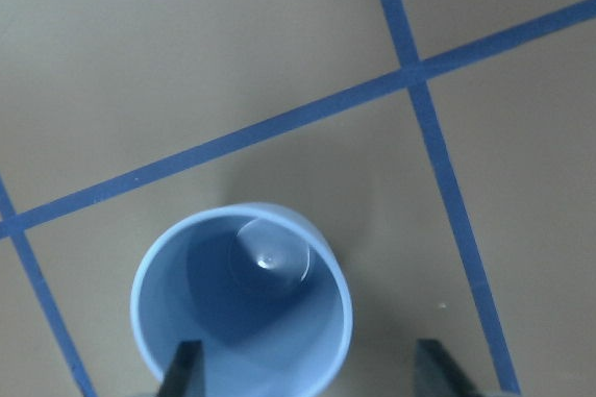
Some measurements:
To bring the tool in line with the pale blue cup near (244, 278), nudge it left.
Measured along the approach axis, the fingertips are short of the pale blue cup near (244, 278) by 0.12 m.
